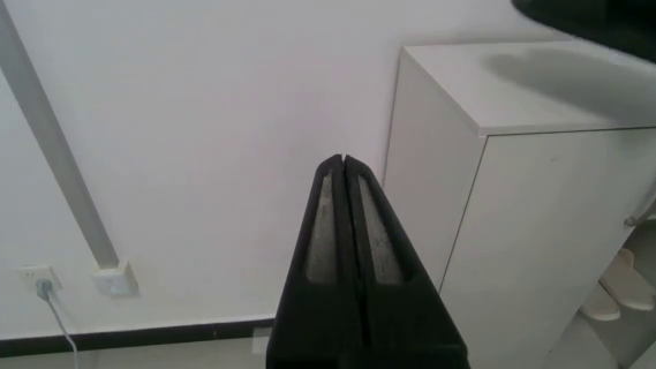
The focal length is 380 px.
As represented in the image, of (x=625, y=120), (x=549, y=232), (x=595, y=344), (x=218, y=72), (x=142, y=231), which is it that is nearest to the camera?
(x=625, y=120)

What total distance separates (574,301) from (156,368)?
0.802 metres

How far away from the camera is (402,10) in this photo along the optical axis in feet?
1.636

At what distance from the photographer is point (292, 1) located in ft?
1.552

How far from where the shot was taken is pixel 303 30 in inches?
19.44

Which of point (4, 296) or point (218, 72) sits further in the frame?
point (4, 296)

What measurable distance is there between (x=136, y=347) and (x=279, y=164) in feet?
1.909

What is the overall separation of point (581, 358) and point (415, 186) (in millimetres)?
568

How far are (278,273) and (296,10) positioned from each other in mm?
494

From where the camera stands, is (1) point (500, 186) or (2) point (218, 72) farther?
(2) point (218, 72)

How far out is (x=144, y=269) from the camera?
708 mm

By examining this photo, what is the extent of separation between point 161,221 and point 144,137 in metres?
0.166

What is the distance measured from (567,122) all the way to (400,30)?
0.261 metres

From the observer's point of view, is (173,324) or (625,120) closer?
(625,120)

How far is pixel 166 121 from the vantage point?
1.770ft

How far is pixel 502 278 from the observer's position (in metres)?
0.450

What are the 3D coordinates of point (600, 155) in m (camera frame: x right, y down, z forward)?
(0.248, -0.027, 0.356)

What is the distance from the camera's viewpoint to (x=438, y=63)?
0.453 meters

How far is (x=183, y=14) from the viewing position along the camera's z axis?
46.3cm

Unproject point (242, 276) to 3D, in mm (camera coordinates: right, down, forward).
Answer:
(-172, 184, 755)

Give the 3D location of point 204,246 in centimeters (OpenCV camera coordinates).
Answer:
(-22.8, 11.4, 69.3)

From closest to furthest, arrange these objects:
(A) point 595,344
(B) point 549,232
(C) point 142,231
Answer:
(B) point 549,232 < (C) point 142,231 < (A) point 595,344

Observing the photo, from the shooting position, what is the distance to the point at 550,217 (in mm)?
398
